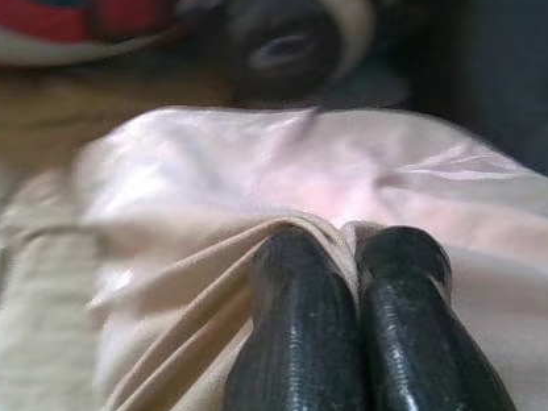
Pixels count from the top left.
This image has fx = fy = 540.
> From the camera's point of view, is the spot at (546,1) or the spot at (210,316) farther away?
the spot at (546,1)
> Let me know the depth of the spot at (152,42). [inches]
approx. 25.2 inches
> For this image, determine the depth of the spot at (415,331). [inches]
approx. 2.4 inches
> distance camera the spot at (77,279)
[inches]
approx. 18.5 inches
> Identify whichever of the spot at (328,41) and the spot at (20,368) lies farther from the camera.
the spot at (328,41)
